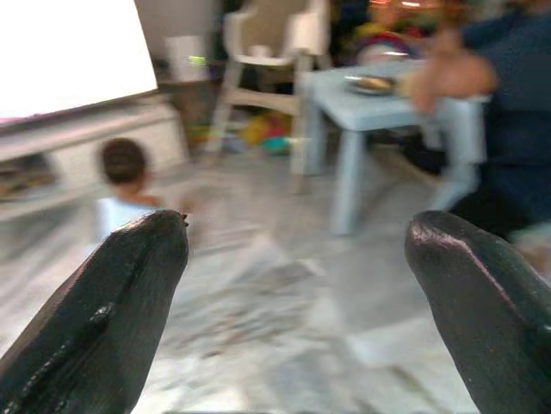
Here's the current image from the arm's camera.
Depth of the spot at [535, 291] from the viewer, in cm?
Approximately 6.2 cm.
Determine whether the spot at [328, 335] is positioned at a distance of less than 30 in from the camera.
no
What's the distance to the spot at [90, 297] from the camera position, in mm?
I'd say 61 mm.
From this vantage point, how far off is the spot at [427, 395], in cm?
I'd say 84.4 cm.
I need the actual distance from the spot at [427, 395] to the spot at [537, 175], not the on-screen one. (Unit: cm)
They're about 59.5 cm apart.
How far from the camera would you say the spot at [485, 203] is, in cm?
Approximately 89.5 cm.
